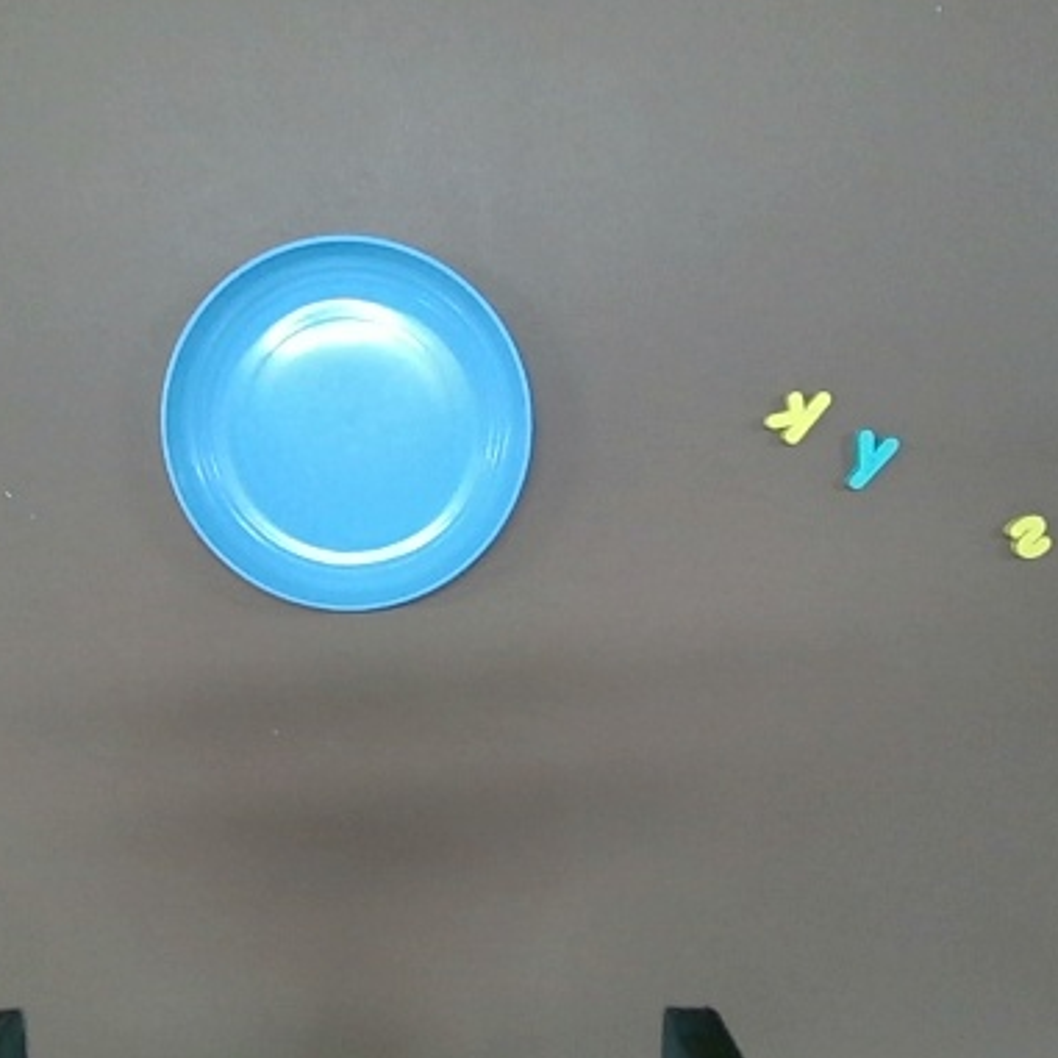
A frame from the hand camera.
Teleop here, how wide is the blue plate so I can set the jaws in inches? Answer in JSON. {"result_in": 7.9}
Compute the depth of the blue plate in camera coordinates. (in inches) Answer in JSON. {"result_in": 23.2}
